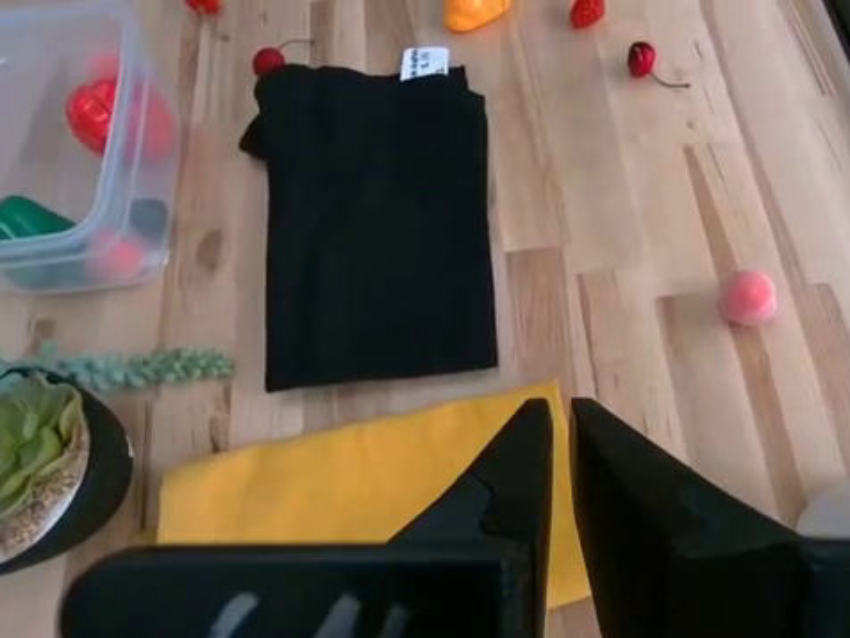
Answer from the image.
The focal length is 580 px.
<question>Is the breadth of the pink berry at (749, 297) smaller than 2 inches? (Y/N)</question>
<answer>Y</answer>
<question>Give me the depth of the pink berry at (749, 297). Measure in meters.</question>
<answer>Looks like 0.34 meters.</answer>
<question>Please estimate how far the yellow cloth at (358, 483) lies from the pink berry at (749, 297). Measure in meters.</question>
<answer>Around 0.25 meters, point to point.</answer>
